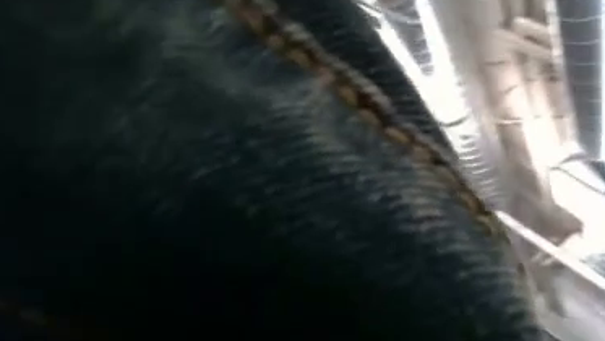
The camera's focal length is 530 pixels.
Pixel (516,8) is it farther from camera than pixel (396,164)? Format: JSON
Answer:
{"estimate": true}
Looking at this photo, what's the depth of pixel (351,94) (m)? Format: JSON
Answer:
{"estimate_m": 0.070}
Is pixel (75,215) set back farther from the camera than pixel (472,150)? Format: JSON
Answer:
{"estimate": false}
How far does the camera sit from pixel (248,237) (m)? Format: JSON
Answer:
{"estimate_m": 0.068}
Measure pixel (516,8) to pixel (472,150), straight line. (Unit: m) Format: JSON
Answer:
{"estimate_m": 1.361}
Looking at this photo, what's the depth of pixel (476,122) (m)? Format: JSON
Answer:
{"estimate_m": 3.717}
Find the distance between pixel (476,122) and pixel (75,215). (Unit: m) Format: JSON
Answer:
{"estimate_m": 3.884}
